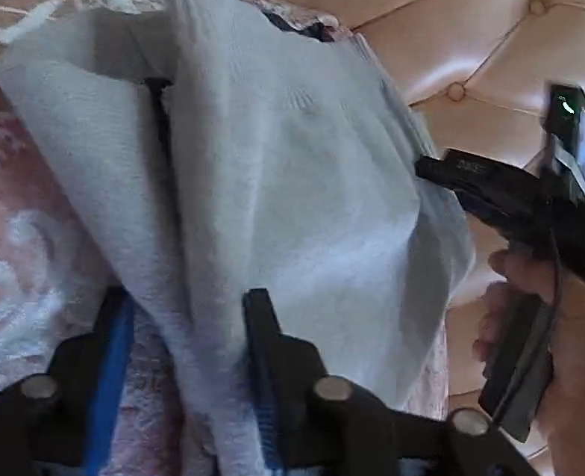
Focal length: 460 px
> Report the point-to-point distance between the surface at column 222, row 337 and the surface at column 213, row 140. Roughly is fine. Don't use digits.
forty-eight millimetres
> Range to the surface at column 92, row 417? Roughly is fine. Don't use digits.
sixty-eight millimetres
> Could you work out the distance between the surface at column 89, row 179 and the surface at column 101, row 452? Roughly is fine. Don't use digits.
sixty-three millimetres
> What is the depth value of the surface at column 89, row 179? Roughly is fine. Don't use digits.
one hundred one millimetres
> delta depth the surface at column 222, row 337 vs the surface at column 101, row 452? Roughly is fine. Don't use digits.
thirty-eight millimetres
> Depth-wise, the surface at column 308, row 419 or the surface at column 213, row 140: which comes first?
the surface at column 308, row 419
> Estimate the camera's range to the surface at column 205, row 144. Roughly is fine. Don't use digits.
one hundred thirteen millimetres
